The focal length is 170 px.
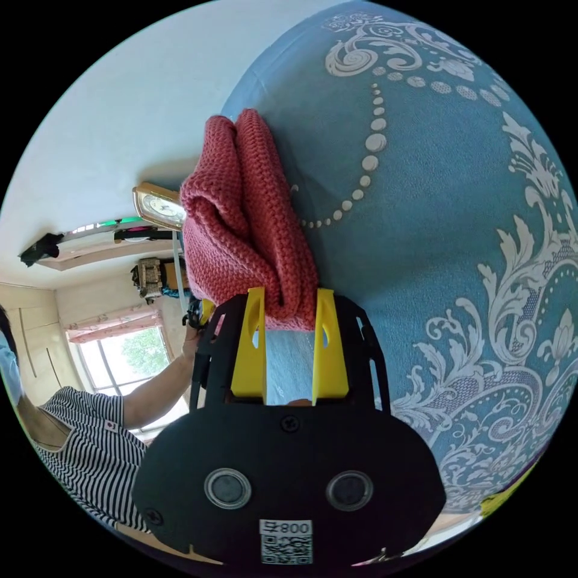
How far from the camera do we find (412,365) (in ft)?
0.424

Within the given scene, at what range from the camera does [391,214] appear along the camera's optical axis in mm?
126

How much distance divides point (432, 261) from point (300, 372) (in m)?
0.263

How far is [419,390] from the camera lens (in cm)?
12.2

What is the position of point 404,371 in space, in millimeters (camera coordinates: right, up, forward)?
(114, -78, 137)

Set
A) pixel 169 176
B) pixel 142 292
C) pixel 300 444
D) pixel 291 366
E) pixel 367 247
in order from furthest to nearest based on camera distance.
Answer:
pixel 142 292 → pixel 169 176 → pixel 291 366 → pixel 367 247 → pixel 300 444

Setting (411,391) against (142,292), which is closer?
(411,391)

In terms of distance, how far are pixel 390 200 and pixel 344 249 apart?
0.231ft

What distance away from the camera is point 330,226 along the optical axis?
18.1 cm

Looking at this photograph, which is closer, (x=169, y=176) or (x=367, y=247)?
(x=367, y=247)

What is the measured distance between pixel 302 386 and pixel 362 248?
10.02 inches

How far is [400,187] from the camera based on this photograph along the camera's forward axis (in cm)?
11.1

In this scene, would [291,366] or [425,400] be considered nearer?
[425,400]

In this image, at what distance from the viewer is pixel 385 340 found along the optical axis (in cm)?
15.0

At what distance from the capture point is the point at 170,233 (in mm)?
1188

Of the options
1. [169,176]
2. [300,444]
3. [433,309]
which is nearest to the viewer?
[300,444]

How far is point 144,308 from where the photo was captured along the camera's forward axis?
2.541m

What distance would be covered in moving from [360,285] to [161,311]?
382.7 centimetres

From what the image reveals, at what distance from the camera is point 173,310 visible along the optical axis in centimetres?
301.4

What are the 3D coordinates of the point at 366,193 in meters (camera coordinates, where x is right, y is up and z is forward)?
(0.074, 0.098, 0.139)

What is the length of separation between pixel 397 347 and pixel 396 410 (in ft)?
0.278

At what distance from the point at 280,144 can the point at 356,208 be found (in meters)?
0.185

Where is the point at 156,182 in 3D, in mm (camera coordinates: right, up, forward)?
(-773, 641, 655)
